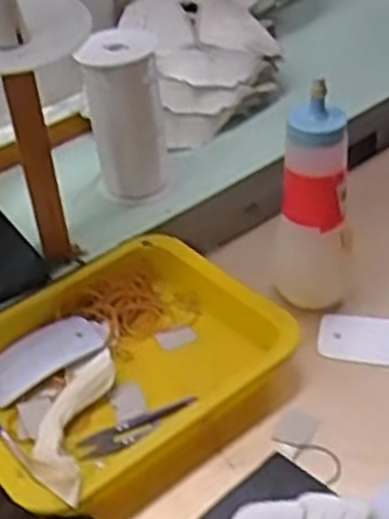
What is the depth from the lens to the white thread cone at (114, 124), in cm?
79.3
